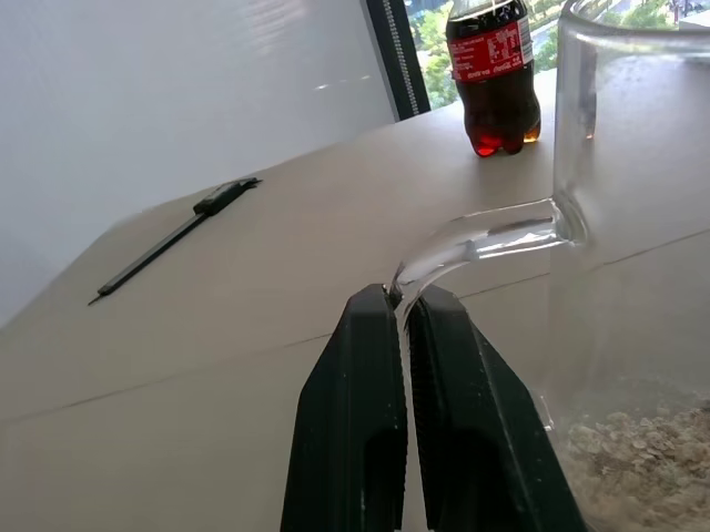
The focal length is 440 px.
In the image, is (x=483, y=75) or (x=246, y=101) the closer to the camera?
(x=483, y=75)

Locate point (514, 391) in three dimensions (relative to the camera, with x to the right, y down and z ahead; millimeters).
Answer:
(24, 19, 65)

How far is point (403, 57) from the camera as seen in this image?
942 millimetres

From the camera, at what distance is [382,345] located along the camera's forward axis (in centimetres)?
7.0

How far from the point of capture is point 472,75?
325 millimetres

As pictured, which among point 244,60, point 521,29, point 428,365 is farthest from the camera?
point 244,60

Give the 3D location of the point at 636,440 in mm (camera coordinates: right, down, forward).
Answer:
(85, 53, 132)

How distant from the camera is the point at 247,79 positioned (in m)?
0.795

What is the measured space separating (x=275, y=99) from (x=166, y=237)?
46.2 cm

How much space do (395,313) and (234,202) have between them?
1.487 ft

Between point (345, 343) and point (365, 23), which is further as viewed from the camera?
point (365, 23)

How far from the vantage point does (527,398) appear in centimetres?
6.5

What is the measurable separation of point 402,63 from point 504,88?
698 millimetres

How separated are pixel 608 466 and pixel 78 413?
26.3cm

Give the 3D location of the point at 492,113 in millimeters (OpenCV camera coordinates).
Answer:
(102, -116, 331)

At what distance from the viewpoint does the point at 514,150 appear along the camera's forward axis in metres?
0.340

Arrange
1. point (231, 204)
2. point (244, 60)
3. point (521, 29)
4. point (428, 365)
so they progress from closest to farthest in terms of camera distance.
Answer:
1. point (428, 365)
2. point (521, 29)
3. point (231, 204)
4. point (244, 60)

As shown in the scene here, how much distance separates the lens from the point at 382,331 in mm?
72

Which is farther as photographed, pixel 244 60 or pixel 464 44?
pixel 244 60

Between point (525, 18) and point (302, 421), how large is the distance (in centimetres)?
33.5

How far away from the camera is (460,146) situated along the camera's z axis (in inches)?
15.45

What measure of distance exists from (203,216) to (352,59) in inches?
22.40

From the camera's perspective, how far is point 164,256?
430 mm
